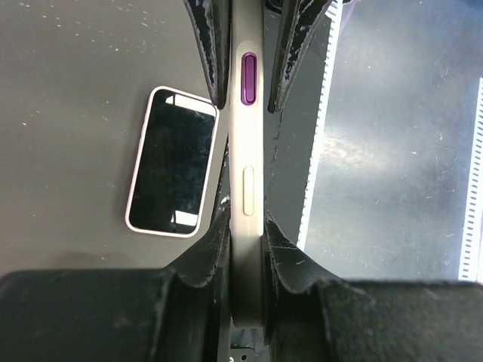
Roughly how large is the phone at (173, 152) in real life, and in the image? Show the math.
Actual span ≈ 15.1 cm
Endpoints: (160, 235), (184, 93)
Apparent span = √((184 - 160)² + (235 - 93)²) = 144 px
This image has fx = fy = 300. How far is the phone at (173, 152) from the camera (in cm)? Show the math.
Depth = focal length · actual span / apparent span = 300 · 15.1 / 144 = 31.5 cm
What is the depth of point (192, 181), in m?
0.315
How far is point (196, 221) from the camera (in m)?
0.317
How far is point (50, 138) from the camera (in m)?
0.270
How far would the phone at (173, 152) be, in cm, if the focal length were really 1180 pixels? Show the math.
Depth = focal length · actual span / apparent span = 1180 · 15.1 / 144 = 123.7 cm
